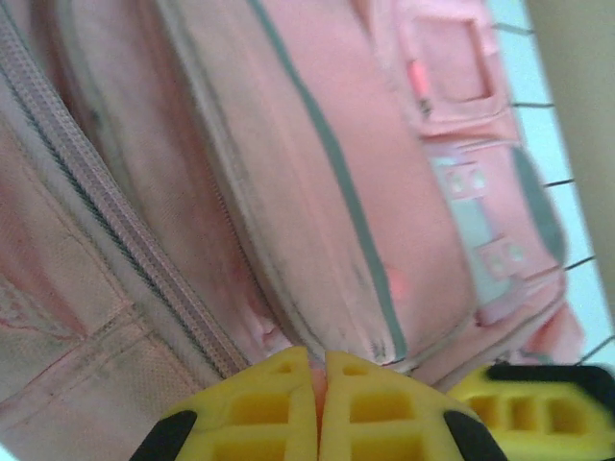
depth of the point at (x=64, y=269) Answer: 11.2 cm
Find the depth of the point at (x=306, y=356). Answer: 8.6 cm
Which lies at the greater depth: the point at (x=167, y=324) or the point at (x=578, y=49)? Answer: The point at (x=578, y=49)
I'm checking: the point at (x=551, y=414) further than 30 cm from the camera? Answer: No
Give the depth of the point at (x=27, y=295) relative to the camera. Answer: 11.4 cm
Give the depth of the point at (x=572, y=392) relative to the camera. Answer: 11.9 cm
How far is it from the point at (x=578, y=49) over to the point at (x=64, y=269)? Answer: 62.4 cm
